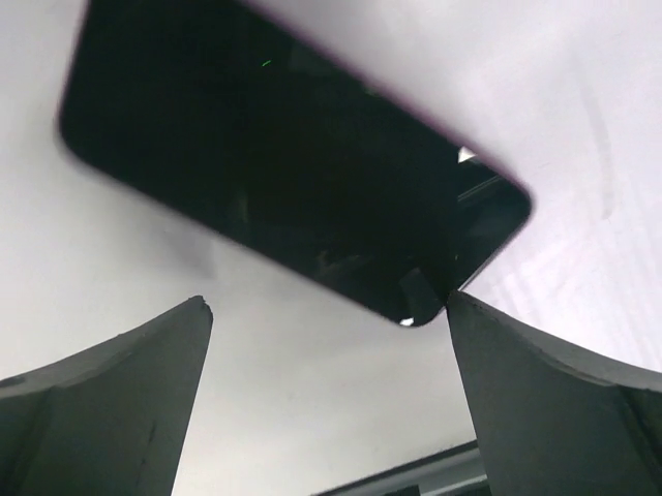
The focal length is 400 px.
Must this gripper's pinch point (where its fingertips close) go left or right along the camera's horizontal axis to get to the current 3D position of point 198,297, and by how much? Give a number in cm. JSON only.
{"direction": "left", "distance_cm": 4.6}

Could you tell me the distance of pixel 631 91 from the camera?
0.125 meters

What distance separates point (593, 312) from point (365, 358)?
0.102m

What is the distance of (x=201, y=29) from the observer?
115mm

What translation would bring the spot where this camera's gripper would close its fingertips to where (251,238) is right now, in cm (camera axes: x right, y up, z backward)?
(-2.9, 2.3, -0.4)

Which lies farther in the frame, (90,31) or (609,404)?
(90,31)

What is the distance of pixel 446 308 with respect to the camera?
0.569ft

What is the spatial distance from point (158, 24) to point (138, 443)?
0.369ft

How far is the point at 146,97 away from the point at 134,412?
0.304 feet

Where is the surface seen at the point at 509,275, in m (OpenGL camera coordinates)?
(0.072, -0.009, -0.164)

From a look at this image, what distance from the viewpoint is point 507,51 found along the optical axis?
119 mm

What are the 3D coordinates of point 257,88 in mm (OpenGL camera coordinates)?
(-23, 51, -124)

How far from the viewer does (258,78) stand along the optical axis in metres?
0.123

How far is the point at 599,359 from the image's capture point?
0.274 feet

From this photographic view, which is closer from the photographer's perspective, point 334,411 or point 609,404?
point 609,404

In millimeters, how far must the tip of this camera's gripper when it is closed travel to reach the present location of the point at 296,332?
38

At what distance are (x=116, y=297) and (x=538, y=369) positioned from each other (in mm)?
159

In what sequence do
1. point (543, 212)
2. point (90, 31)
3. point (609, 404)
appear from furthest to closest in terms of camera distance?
1. point (543, 212)
2. point (90, 31)
3. point (609, 404)

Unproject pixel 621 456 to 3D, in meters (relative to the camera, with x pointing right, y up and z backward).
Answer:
(0.045, -0.031, -0.062)

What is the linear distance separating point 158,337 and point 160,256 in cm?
6.1

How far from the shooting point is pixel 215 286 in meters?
0.166

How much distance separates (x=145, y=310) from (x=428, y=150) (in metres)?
0.133

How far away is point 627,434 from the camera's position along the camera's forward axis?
0.059m

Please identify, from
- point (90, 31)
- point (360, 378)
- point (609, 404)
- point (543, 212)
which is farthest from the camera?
point (360, 378)

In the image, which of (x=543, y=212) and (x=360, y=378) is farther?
(x=360, y=378)

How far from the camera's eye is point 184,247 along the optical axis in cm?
15.6

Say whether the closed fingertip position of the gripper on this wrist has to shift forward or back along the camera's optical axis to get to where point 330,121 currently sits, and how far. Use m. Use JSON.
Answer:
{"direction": "back", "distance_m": 0.019}
